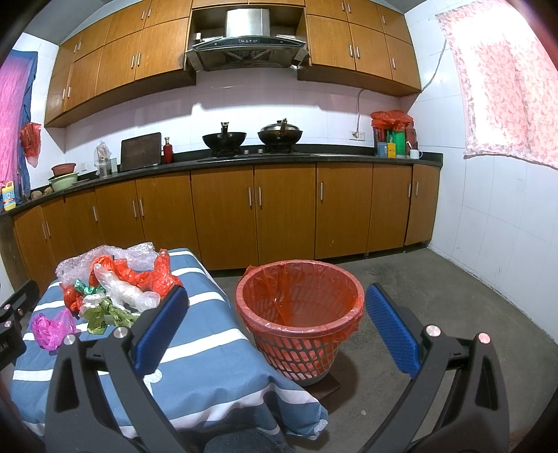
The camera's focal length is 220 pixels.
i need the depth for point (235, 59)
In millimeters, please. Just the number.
1272
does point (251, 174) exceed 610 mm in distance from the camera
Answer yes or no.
yes
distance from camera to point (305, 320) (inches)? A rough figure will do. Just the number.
23
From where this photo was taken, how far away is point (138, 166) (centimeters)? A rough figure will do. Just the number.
150
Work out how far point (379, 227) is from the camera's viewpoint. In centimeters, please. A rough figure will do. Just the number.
145
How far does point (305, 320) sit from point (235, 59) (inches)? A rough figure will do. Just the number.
70
